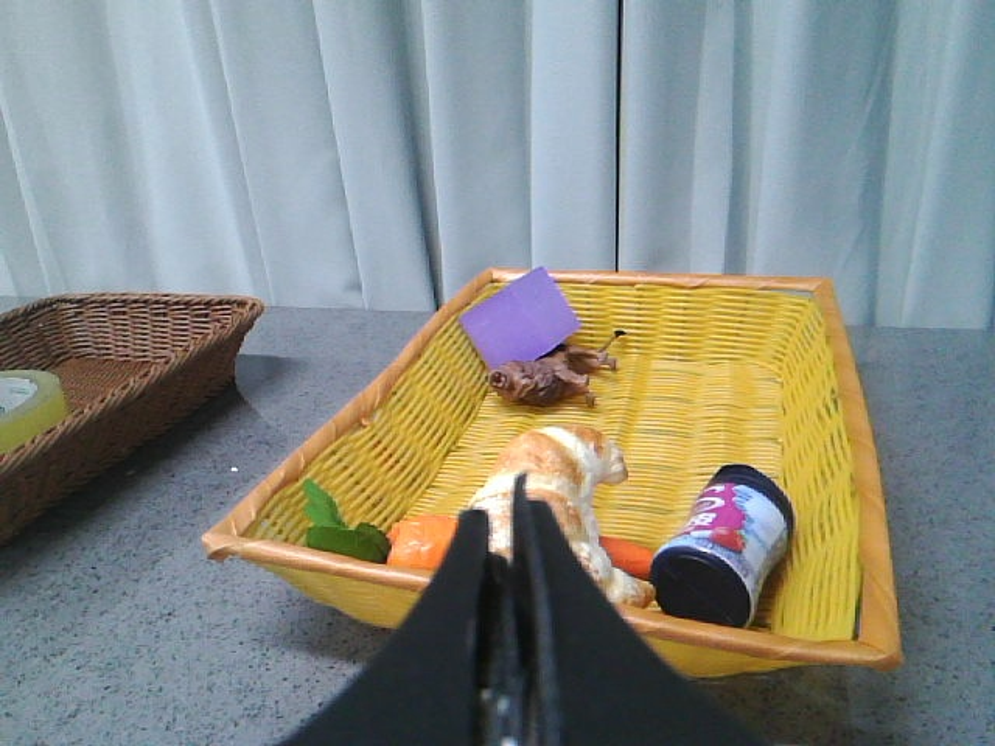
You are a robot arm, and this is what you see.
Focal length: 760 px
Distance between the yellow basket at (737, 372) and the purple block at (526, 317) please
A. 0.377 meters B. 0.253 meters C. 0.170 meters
C

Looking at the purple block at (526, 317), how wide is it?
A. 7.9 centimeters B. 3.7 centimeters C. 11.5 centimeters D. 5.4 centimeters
A

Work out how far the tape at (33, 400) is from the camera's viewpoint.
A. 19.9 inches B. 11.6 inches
A

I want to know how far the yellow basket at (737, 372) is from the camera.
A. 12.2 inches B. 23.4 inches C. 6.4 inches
B

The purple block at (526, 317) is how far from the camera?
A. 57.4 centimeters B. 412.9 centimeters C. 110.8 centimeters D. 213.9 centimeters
A

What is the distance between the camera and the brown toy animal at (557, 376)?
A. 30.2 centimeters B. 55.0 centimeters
B

